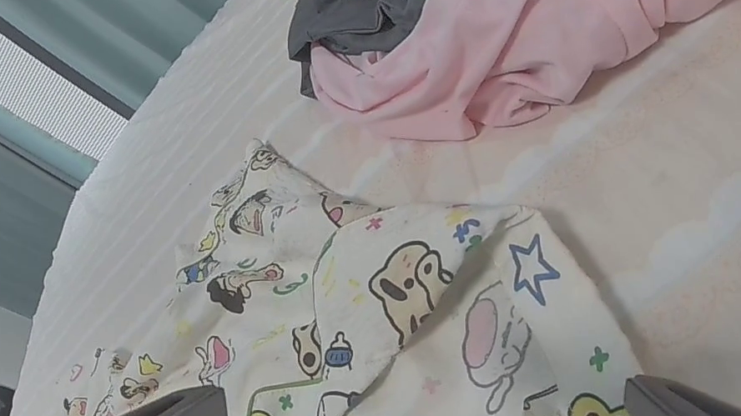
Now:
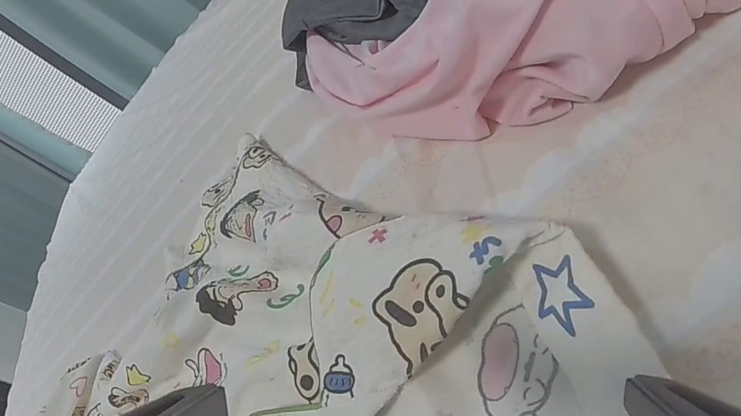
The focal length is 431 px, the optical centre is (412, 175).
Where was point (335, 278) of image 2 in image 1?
[335, 263]
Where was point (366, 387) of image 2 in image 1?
[363, 359]
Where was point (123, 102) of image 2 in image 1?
[127, 110]
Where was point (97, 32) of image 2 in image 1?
[104, 42]
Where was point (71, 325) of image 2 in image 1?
[79, 325]
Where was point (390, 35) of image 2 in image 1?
[387, 46]
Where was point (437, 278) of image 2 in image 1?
[425, 257]
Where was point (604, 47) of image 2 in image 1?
[573, 54]
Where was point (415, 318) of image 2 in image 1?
[406, 293]
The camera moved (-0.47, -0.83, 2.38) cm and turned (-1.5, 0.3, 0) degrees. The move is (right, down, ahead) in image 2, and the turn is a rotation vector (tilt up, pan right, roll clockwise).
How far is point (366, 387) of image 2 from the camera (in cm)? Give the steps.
Match in image 1: (363, 359)
Lens distortion: too large to triangulate
Depth ≈ 17.0 cm
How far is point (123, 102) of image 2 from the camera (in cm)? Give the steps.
Match in image 1: (127, 110)
Lens distortion: too large to triangulate
Depth ≈ 151.3 cm
